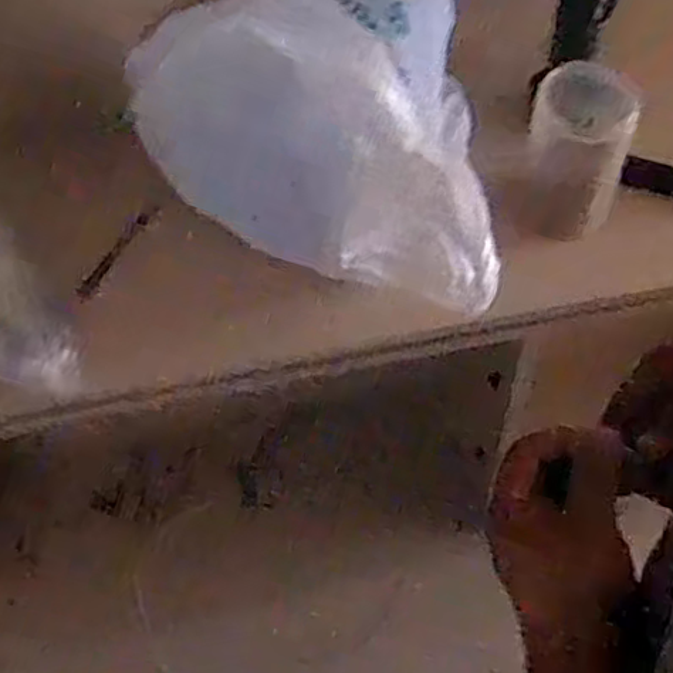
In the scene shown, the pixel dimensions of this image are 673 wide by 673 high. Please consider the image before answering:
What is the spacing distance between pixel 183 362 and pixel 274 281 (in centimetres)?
11.2

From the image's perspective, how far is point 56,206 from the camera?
2.419 feet

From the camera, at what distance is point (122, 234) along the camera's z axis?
770 millimetres

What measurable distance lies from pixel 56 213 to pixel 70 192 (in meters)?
0.024

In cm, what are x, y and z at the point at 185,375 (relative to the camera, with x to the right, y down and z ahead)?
(-13.4, 3.4, 77.6)

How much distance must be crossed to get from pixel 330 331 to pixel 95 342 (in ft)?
0.676

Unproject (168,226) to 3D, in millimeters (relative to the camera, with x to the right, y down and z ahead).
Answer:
(-154, -102, 790)

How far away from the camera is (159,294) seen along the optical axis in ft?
2.546

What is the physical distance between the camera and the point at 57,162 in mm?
747

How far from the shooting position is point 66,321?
2.422 ft

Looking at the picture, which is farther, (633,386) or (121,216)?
(121,216)

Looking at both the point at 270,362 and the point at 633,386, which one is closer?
the point at 633,386

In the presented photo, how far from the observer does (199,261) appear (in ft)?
2.606

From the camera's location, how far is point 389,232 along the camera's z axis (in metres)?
0.655

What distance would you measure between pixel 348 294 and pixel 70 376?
0.837ft

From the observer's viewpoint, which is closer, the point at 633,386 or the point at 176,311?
the point at 633,386

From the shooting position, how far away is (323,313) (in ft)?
2.643

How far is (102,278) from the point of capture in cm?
75.7

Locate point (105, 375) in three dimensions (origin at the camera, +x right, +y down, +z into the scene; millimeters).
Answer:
(-197, 32, 751)

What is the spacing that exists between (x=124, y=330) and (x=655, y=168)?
1.709 feet

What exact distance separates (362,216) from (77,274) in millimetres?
260
